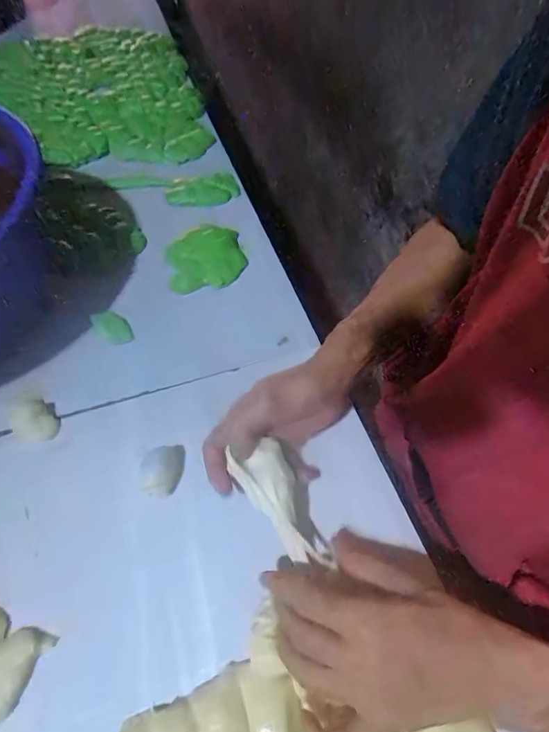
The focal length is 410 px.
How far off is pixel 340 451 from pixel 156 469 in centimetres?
17.0

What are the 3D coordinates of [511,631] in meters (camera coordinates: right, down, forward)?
(0.143, 0.161, 0.246)

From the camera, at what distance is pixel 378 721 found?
23.7 centimetres

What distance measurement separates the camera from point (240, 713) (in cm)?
27.6

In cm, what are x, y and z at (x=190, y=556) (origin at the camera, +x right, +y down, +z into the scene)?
(-9.0, 20.3, 43.8)

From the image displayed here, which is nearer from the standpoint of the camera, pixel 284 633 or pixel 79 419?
pixel 284 633

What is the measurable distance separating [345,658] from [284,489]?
4.63 inches

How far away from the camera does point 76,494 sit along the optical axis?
41.8cm

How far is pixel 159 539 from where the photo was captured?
0.44 meters

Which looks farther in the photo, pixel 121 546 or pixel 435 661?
pixel 121 546

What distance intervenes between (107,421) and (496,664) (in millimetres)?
381

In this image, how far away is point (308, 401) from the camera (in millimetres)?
341

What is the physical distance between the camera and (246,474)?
0.33 m

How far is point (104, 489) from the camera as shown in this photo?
0.43 m

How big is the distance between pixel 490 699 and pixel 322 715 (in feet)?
0.32

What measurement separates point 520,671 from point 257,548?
26.4 centimetres

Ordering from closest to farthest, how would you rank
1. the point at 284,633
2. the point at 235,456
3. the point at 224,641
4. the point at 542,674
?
the point at 542,674
the point at 284,633
the point at 235,456
the point at 224,641

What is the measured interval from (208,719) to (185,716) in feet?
0.05

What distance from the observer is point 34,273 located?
0.47 meters

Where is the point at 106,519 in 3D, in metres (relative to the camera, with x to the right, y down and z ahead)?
(-0.173, 0.158, 0.426)

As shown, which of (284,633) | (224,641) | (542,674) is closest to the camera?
(542,674)

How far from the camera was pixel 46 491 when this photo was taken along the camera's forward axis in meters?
0.41

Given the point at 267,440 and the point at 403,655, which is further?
the point at 267,440
